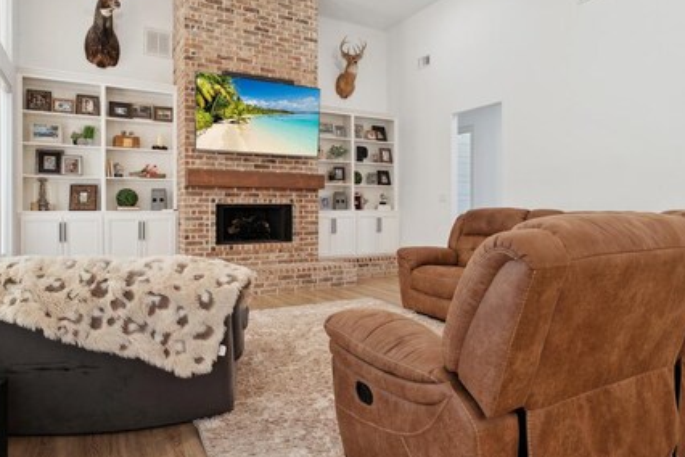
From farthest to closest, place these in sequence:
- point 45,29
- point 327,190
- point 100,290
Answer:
1. point 327,190
2. point 45,29
3. point 100,290

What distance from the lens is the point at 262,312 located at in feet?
15.0

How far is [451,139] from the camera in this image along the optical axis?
21.6ft

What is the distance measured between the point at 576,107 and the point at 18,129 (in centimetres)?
591

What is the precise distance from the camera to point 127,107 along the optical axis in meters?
5.87

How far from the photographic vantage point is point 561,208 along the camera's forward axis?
495cm

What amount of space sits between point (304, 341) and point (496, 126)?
6271mm

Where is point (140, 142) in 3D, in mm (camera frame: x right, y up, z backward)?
(-2502, 1076, -6017)

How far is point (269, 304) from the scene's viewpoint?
16.5ft

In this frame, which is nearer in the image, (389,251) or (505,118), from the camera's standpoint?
(505,118)

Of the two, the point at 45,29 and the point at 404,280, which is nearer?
the point at 404,280

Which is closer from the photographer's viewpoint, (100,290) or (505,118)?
(100,290)

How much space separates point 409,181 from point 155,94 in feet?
12.4

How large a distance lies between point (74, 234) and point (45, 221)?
31 cm

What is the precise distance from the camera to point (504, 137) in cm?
564

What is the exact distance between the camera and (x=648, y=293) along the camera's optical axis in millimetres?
1350

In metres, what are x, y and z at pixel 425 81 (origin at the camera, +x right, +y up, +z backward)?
(1.25, 2.20, -7.01)

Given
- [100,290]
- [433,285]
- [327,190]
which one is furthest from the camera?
[327,190]

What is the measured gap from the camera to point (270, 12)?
6110 millimetres

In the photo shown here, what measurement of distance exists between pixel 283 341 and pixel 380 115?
15.3 feet

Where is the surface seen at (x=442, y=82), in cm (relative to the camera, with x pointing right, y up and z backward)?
(144, 207, -667)

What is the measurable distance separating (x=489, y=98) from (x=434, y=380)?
5.28 m

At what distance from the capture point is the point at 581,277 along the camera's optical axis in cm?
116
